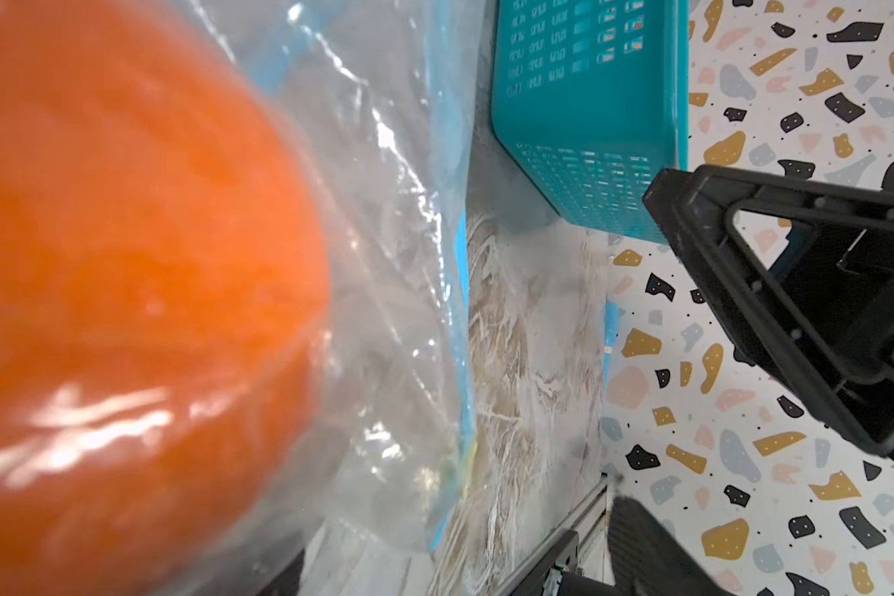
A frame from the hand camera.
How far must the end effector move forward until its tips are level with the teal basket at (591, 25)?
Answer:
0.19 metres.
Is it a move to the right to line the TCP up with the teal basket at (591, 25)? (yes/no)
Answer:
Yes.
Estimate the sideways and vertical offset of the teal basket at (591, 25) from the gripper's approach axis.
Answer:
Right by 0.07 metres, then up by 0.09 metres.
